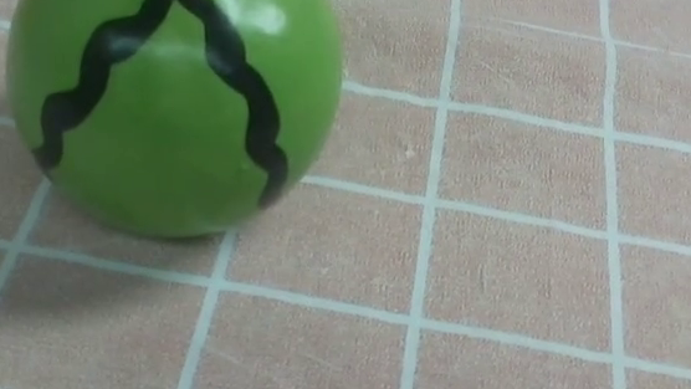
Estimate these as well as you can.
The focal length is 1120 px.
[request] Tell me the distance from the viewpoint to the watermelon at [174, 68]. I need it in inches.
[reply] 8.8
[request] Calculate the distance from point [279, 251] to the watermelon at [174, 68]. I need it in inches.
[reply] 2.7
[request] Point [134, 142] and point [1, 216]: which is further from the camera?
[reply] point [1, 216]
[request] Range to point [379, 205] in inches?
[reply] 11.5
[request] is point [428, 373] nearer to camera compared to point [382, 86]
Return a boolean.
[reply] true
